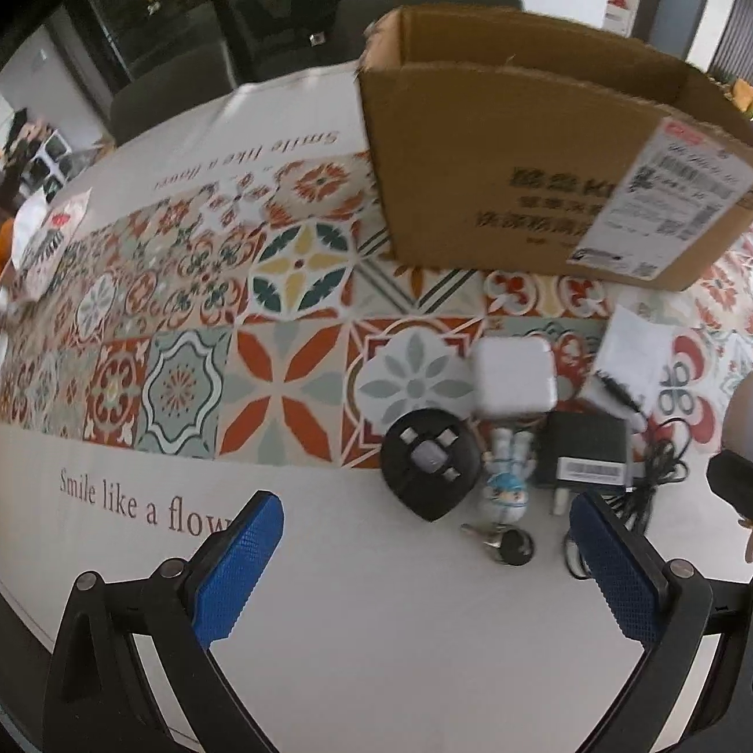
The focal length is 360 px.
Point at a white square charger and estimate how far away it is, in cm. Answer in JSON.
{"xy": [514, 376], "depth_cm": 18.7}
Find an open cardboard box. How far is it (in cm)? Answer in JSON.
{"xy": [522, 174], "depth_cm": 14.5}
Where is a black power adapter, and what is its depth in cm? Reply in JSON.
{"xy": [583, 458], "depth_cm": 17.2}
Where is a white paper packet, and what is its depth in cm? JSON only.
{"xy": [633, 354], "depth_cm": 19.9}
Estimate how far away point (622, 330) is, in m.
0.204
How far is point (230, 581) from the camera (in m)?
0.072
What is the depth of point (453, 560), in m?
0.188
